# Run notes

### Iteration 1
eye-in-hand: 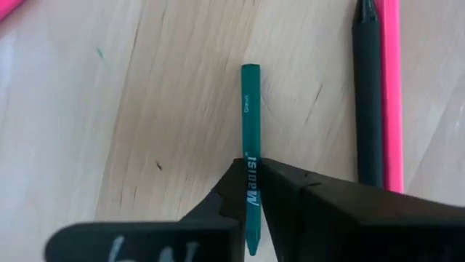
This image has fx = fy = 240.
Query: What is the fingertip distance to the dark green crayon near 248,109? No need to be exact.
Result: Around 30 mm.

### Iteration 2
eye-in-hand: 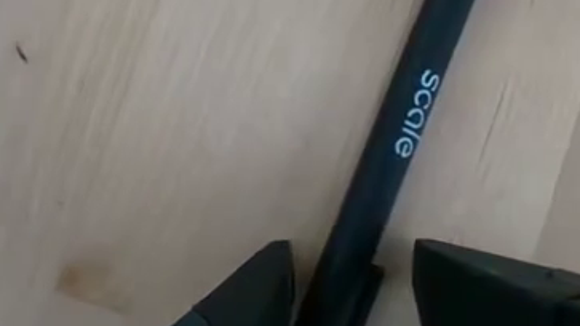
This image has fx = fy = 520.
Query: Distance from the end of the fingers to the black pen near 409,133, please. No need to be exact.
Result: Around 30 mm.

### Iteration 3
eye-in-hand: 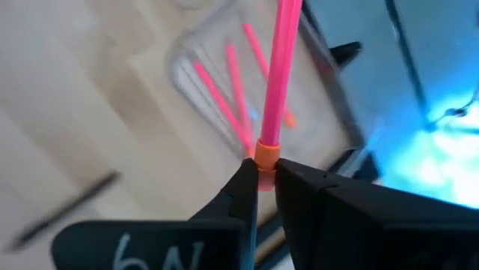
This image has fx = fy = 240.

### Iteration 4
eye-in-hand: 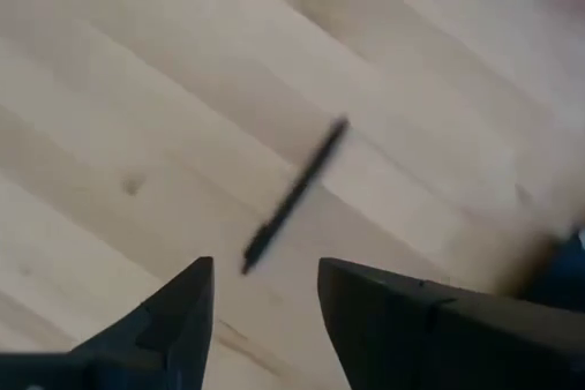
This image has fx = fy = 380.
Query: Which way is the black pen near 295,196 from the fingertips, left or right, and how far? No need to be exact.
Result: 34 mm right.

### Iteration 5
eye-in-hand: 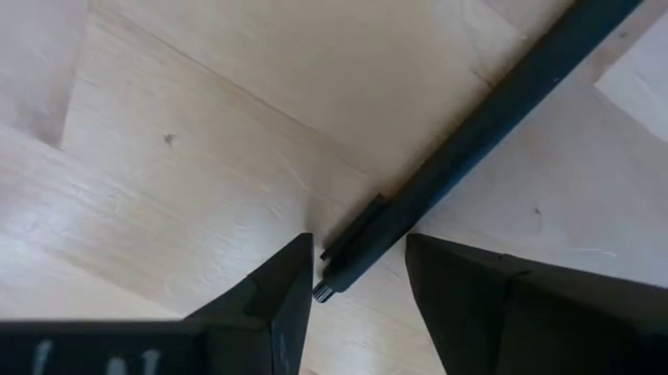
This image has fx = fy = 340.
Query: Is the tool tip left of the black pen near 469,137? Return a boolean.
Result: True
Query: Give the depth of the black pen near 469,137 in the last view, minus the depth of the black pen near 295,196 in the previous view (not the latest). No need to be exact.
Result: -215 mm.
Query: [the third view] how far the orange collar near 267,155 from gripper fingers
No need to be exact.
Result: Around 14 mm.
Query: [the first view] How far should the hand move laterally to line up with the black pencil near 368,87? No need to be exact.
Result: 44 mm right.
